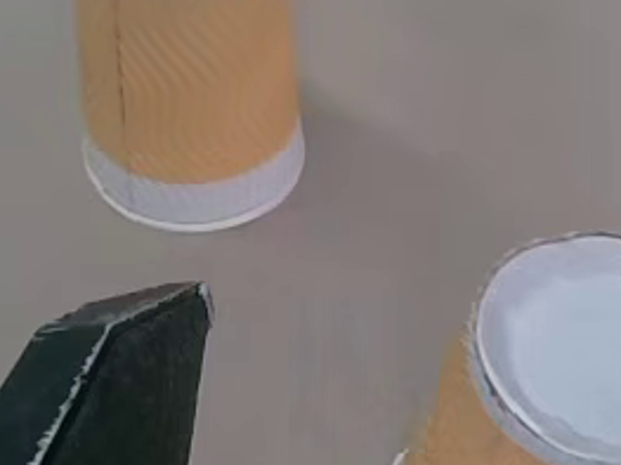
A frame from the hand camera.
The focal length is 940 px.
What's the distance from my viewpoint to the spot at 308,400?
around 0.258 meters
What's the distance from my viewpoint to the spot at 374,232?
around 0.300 meters
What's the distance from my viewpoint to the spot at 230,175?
around 0.282 meters
